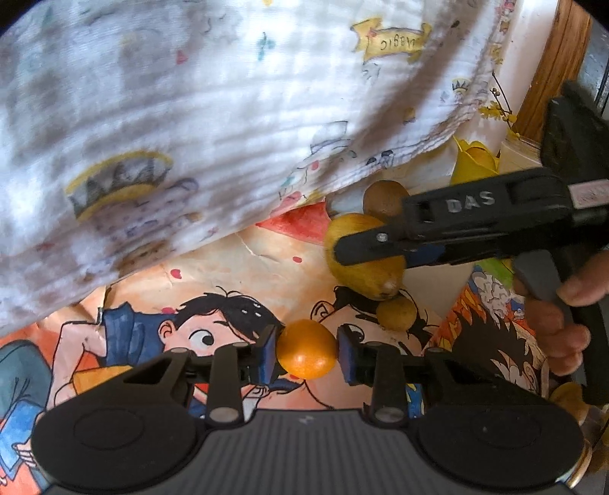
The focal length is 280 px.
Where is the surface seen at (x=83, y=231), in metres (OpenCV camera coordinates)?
(-0.074, -0.011, 0.072)

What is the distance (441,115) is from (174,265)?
0.270 m

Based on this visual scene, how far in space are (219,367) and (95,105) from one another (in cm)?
8.7

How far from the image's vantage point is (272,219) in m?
0.223

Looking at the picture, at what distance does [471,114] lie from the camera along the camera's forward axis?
0.291 m

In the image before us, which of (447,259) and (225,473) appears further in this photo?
(447,259)

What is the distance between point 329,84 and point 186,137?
0.065 metres

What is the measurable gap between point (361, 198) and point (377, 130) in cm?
9.7

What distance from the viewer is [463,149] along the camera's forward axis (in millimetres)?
305

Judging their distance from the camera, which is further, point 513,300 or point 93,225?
point 513,300

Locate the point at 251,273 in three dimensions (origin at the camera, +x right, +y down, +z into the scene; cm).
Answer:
(-3.9, 0.7, 19.7)

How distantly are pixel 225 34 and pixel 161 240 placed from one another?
0.085 m

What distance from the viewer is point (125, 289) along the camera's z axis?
0.152 meters

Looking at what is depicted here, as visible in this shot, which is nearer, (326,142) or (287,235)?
(326,142)

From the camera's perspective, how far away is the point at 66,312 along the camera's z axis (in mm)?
125

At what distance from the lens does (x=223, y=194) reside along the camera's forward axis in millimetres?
117

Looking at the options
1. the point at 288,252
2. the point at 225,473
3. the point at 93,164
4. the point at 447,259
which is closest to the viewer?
the point at 225,473

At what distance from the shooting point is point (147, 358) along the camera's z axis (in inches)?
5.25

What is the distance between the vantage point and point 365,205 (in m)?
0.269

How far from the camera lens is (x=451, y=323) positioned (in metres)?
0.216

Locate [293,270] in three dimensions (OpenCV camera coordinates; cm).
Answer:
(-1.0, 0.5, 21.2)

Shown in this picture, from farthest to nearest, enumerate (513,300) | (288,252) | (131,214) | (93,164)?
(513,300), (288,252), (131,214), (93,164)

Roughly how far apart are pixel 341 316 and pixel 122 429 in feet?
0.539
